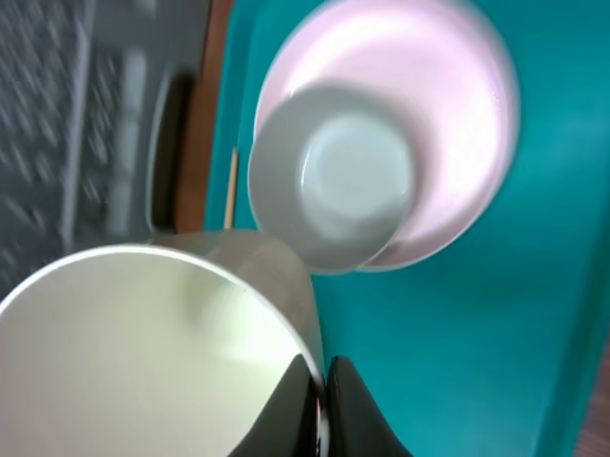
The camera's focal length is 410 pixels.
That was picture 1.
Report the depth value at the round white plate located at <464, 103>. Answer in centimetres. 25.3
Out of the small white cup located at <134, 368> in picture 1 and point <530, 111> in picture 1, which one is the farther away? point <530, 111> in picture 1
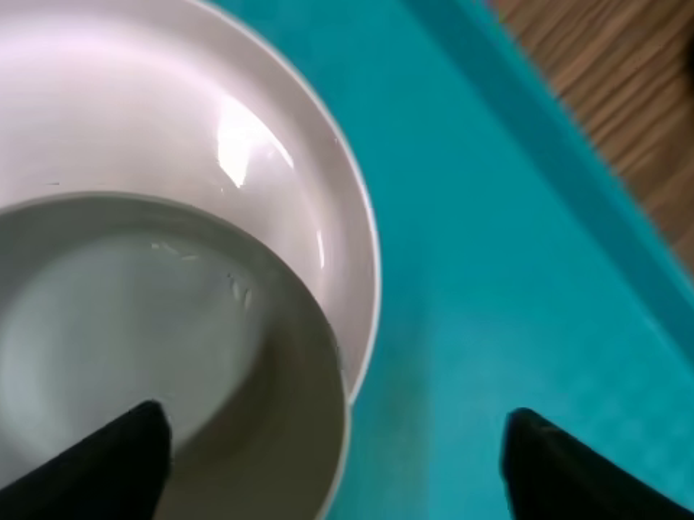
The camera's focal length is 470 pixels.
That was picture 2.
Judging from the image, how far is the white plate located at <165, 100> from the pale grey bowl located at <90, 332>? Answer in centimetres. 8.2
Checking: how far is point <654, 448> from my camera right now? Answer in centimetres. 21.5
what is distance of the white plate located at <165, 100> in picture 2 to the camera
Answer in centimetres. 15.3
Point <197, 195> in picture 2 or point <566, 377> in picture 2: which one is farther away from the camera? point <566, 377> in picture 2
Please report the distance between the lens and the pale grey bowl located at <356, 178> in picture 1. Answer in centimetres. 29.8
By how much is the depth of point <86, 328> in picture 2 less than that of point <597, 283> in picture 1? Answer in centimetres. 6.7
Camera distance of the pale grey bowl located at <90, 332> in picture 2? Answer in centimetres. 15.7
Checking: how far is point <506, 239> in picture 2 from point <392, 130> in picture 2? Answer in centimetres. 6.3
